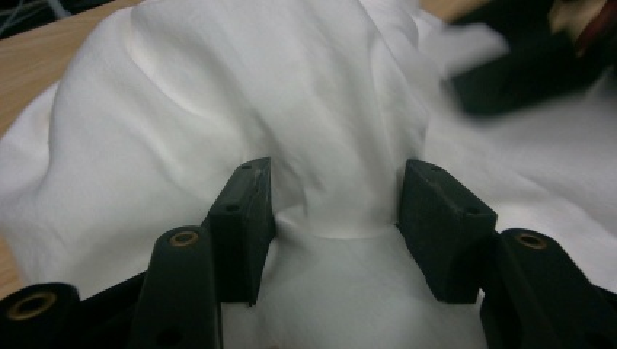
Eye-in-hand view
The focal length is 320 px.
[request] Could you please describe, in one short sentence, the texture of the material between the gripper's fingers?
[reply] It looks smooth and soft, with folds and wrinkles.
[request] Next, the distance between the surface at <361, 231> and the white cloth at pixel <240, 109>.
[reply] 64mm
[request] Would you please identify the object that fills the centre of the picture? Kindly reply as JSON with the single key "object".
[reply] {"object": "white cloth"}
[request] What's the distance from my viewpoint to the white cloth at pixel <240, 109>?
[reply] 120mm
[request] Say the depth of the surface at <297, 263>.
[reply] 108mm
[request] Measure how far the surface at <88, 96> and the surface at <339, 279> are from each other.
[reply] 121mm
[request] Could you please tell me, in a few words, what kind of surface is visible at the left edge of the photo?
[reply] A light brown, wood-look surface.
